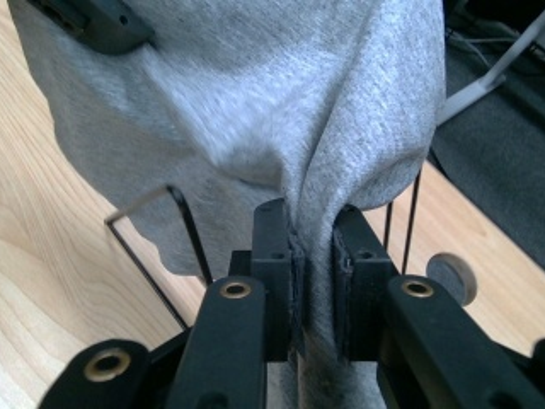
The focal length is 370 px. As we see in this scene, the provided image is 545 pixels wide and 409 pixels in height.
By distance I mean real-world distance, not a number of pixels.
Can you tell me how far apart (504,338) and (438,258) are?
3.31 inches

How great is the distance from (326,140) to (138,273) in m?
0.23

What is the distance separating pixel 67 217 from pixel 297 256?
0.852ft

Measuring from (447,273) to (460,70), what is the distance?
4.967ft

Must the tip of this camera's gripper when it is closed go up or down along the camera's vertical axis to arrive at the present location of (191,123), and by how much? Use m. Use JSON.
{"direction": "up", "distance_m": 0.031}

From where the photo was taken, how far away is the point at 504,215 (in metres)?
1.27

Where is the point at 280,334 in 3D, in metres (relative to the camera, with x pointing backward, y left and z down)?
(-0.079, -0.002, 0.028)

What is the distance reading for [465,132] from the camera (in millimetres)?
1412

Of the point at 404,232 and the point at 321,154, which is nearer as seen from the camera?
the point at 321,154

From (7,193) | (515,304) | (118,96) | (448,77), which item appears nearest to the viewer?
(118,96)

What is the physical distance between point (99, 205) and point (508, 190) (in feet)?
4.66

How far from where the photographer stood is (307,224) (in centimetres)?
9.2

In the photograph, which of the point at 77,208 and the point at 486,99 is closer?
the point at 77,208

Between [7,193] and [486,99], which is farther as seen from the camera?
[486,99]

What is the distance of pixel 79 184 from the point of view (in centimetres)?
30.3

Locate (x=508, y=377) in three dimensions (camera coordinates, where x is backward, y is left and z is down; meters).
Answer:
(-0.050, -0.032, 0.023)

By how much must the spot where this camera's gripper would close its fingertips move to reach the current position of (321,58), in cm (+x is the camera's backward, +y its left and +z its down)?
(-0.3, -0.6, -5.2)

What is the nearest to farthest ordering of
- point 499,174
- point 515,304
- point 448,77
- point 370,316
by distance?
1. point 370,316
2. point 515,304
3. point 499,174
4. point 448,77

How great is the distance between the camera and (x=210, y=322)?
6.0 centimetres

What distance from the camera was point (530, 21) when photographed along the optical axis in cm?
163.9

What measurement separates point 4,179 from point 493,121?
5.377 feet

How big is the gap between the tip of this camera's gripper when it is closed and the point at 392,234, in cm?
25.2

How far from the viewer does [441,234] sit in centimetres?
35.3

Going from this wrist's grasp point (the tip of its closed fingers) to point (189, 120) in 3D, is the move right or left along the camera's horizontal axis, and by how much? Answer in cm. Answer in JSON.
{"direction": "left", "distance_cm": 3.4}

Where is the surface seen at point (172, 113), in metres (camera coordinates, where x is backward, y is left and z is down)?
(-0.114, 0.031, -0.028)

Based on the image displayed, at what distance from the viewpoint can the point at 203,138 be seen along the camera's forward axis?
110 millimetres

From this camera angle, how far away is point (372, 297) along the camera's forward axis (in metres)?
0.08
